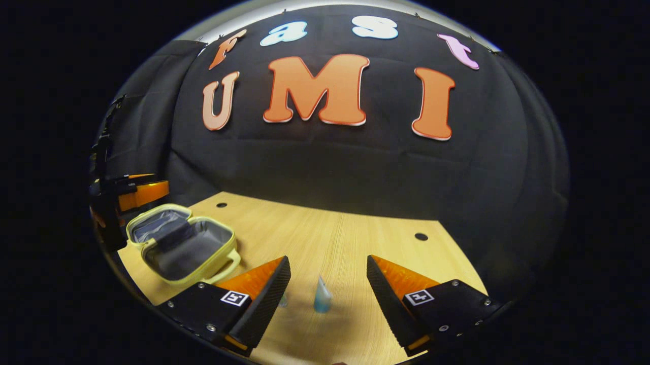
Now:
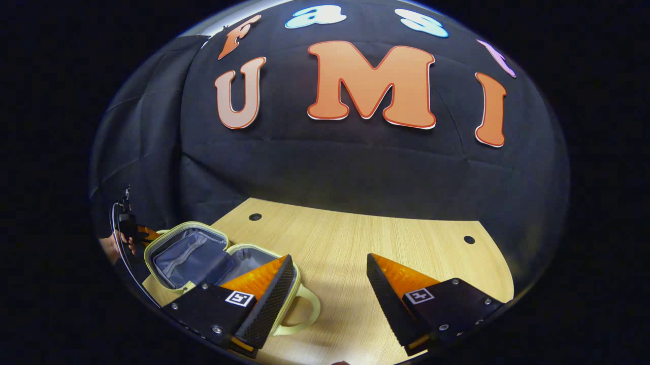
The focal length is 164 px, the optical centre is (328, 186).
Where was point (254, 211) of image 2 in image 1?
[222, 201]
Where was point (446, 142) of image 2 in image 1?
[381, 137]
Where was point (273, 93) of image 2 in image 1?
[242, 102]
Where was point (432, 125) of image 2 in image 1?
[362, 122]
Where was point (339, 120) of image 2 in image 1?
[286, 122]
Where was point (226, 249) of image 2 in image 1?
[187, 219]
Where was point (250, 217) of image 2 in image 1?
[217, 205]
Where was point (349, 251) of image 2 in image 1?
[288, 234]
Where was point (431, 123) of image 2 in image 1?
[361, 120]
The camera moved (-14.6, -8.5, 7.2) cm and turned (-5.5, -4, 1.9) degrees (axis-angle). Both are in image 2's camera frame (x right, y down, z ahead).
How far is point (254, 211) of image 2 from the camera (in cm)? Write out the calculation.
Match in image 1: (222, 201)
Lens distortion: too large to triangulate
Estimated depth ≈ 61.0 cm
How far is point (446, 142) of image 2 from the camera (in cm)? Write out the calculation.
Match in image 1: (381, 137)
Lens distortion: too large to triangulate
Estimated depth ≈ 36.8 cm
